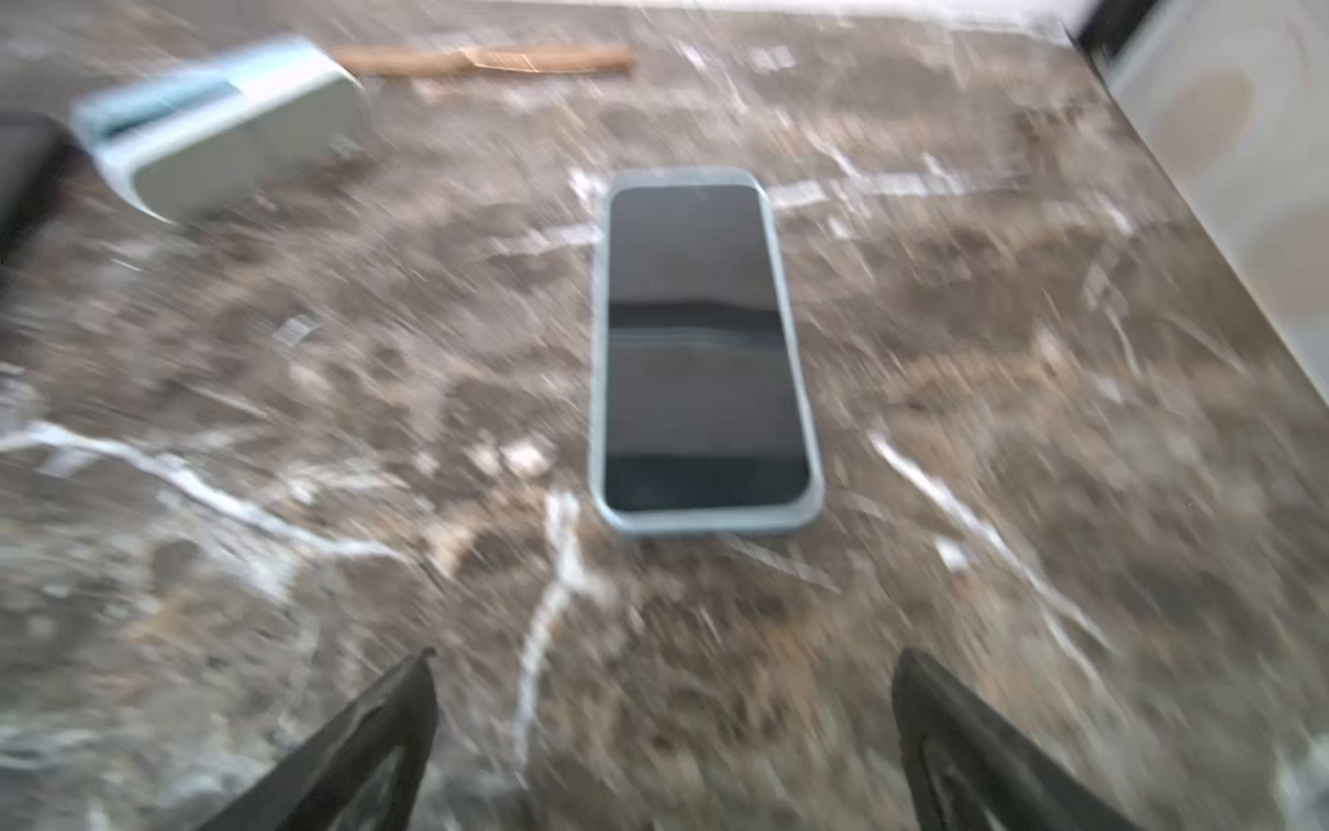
(1) So how far away from us is the phone at (x=703, y=437) in this picture?
Options: 9.4 cm | 5.3 cm | 16.5 cm | 28.9 cm
Solution: 16.5 cm
(2) So how far away from us is the light blue case at (x=772, y=517) in this picture?
Options: 28.3 cm | 15.2 cm | 52.8 cm | 98.7 cm
Solution: 15.2 cm
(3) Planning a pinch grasp on the phone at (x=703, y=437): how wide is it?
Options: 16.0 cm | 3.9 cm | 7.9 cm
Solution: 7.9 cm
(4) What's the straight distance from the phone at (x=703, y=437) over to the light blue case at (x=772, y=517)?
Options: 10.9 cm | 19.3 cm | 6.1 cm | 3.5 cm
Solution: 3.5 cm
(5) For my lab report, what is the width of the light blue case at (x=772, y=517)?
Options: 12.3 cm | 19.0 cm | 8.0 cm | 5.2 cm
Solution: 8.0 cm
